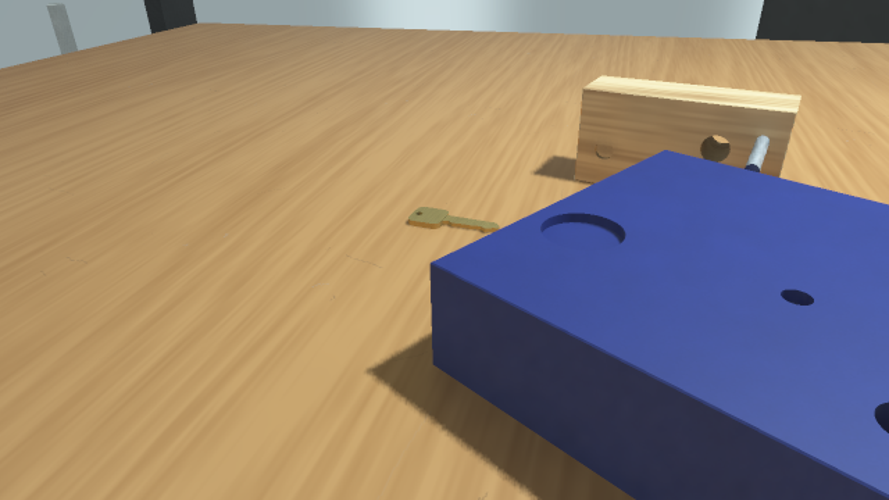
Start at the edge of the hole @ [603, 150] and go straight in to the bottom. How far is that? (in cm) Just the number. 0.3
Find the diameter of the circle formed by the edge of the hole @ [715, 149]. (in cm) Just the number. 1.5
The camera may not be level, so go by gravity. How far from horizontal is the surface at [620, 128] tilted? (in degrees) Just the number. 90
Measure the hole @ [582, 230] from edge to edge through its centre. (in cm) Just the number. 3.1
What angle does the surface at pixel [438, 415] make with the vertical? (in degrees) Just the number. 90
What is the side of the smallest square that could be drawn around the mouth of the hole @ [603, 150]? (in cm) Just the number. 1.1
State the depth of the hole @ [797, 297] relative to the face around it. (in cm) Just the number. 0.4
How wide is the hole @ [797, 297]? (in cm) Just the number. 0.9
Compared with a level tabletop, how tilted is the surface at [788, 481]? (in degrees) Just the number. 90
